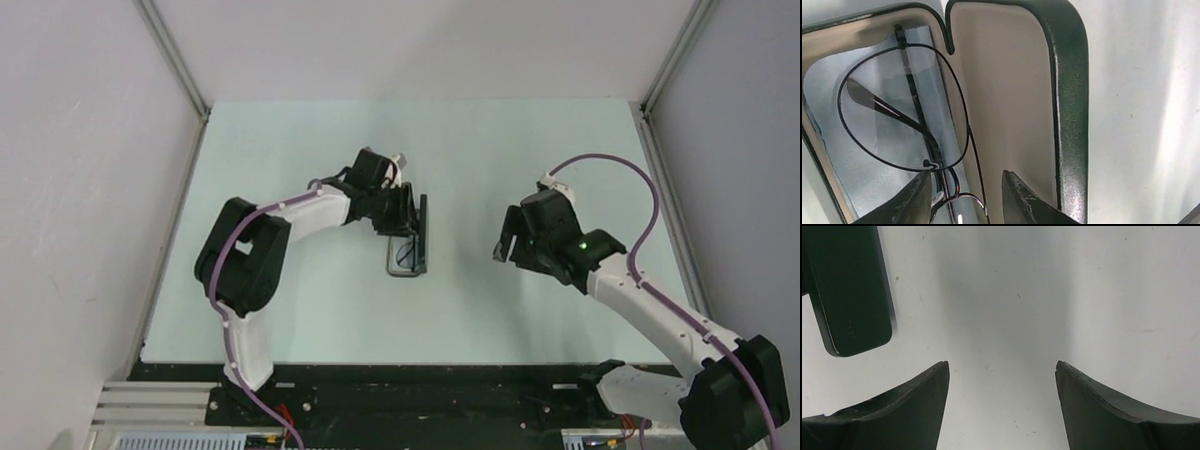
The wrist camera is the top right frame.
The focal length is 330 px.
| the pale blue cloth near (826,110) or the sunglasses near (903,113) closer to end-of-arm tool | sunglasses |
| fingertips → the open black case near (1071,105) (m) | 0.070 |
